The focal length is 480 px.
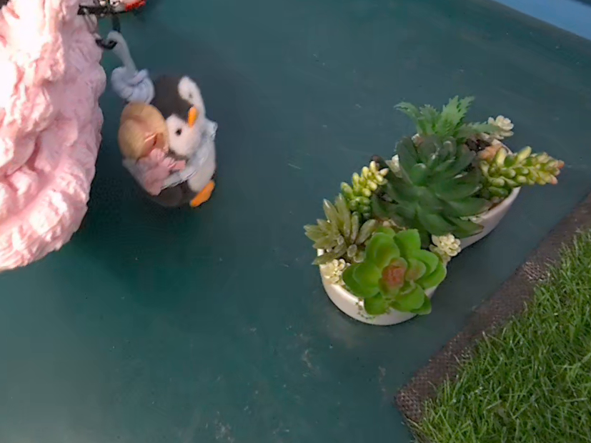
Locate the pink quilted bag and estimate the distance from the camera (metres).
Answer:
(1, 132), 0.202 metres

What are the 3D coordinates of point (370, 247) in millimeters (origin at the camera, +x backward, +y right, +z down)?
(-327, 43, 16)

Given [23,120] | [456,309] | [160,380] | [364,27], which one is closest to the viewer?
[23,120]

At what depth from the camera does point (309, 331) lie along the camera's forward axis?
369mm

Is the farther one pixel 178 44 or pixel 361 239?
pixel 178 44

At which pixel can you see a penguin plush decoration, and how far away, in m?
(176, 139), 0.355 m

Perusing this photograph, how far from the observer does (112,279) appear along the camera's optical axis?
39.1 centimetres

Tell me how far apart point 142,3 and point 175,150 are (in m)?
0.336

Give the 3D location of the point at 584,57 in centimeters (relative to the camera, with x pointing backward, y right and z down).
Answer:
(-51.4, 24.1, -13.3)

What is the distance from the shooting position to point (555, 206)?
0.428 meters

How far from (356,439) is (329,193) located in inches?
7.41

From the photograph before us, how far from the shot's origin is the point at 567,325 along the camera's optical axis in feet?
1.212

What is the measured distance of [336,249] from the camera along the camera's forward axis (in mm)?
342

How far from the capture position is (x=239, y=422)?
1.091 ft

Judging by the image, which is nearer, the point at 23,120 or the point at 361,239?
the point at 23,120

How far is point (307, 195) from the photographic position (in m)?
0.435

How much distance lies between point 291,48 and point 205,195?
0.204m

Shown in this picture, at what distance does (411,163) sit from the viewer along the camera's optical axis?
0.348 m

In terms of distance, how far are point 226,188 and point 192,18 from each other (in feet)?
0.829
